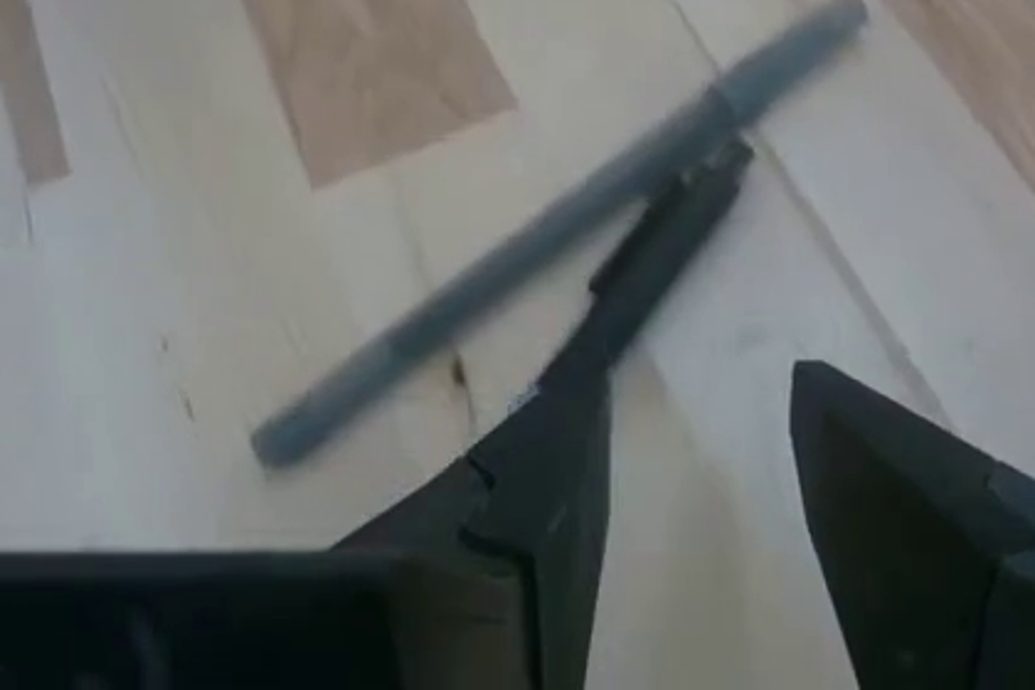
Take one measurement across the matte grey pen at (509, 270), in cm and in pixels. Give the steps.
Physical span ≈ 15.8 cm
Edge pixels: (259, 460), (864, 2)
Span in the image = √((864 − 259)² + (460 − 2)²) = 759 px
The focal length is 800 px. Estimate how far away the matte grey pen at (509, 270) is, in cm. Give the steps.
Distance from the camera = focal length × physical span / span in the image = 800 × 15.8 / 759 = 16.7 cm
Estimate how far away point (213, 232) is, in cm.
15.9
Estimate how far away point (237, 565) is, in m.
0.035
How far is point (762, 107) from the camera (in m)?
0.171
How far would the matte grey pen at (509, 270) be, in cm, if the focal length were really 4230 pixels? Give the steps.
Distance from the camera = focal length × physical span / span in the image = 4230 × 15.8 / 759 = 88.1 cm
